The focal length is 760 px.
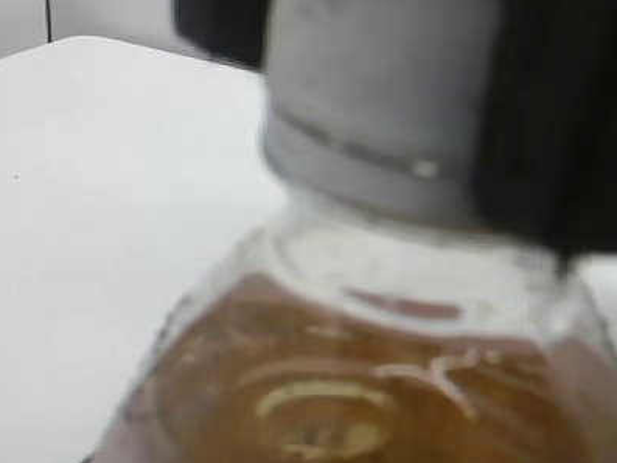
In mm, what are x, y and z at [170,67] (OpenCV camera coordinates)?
(-122, -146, 690)

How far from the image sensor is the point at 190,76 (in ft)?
2.214

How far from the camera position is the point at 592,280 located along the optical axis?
16.45 inches

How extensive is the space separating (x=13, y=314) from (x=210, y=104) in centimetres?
31.3

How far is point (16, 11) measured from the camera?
2.452 feet

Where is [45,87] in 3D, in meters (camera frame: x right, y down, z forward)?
(-0.203, -0.111, 0.607)

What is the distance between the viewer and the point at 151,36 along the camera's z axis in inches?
29.67

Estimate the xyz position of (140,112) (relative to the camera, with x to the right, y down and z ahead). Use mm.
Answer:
(-126, -89, 583)

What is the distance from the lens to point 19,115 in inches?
21.62

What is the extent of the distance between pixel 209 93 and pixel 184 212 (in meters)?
0.221

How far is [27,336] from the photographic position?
1.070 feet

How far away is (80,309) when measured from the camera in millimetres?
349

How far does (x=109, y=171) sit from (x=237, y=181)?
0.078 metres

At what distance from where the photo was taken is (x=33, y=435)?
0.273 m

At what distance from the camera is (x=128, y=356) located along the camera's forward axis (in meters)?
0.321
